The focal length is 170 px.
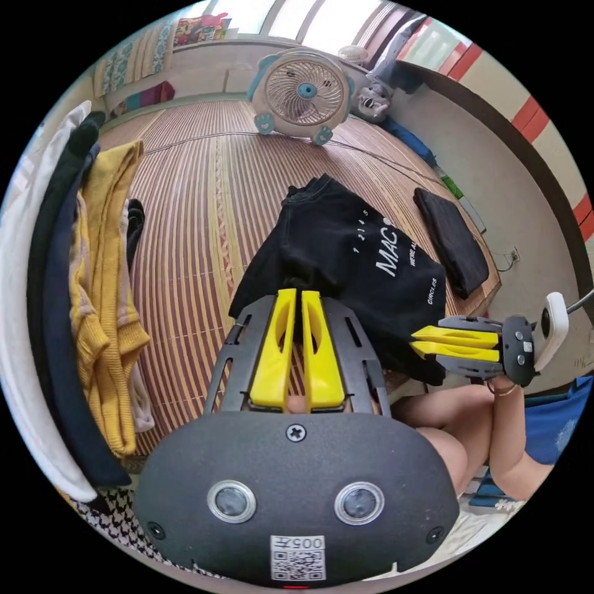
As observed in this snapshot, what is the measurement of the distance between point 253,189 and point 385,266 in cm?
28.3

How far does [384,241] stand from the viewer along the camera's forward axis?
30.8cm

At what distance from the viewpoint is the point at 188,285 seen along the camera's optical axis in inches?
7.89

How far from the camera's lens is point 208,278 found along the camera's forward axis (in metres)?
0.211

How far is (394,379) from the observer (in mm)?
257

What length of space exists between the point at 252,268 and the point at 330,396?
7.72 inches

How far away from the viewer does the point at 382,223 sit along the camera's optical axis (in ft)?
1.059

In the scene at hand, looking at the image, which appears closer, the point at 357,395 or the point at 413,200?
the point at 357,395

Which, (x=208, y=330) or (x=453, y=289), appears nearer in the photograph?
(x=208, y=330)

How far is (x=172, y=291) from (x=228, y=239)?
0.108 metres

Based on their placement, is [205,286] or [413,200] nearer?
[205,286]

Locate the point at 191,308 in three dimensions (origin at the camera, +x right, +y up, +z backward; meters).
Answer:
(-0.136, -0.008, -0.195)

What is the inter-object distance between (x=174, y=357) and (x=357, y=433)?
0.210 meters

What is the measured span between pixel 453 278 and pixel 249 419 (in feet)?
1.736

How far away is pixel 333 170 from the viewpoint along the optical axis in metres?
0.381

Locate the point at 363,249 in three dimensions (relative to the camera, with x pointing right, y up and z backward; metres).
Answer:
(0.111, 0.092, -0.283)

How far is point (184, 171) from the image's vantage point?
25.0 centimetres

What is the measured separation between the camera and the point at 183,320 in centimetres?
18.7

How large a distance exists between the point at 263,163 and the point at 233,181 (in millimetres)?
102

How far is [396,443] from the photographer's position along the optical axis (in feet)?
0.136

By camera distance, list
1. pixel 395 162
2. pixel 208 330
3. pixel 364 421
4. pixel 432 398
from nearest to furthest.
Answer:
pixel 364 421, pixel 208 330, pixel 432 398, pixel 395 162

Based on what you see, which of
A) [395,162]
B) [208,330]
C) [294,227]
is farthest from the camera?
[395,162]

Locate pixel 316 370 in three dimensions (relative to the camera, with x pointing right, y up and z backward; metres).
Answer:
(0.008, -0.031, -0.074)
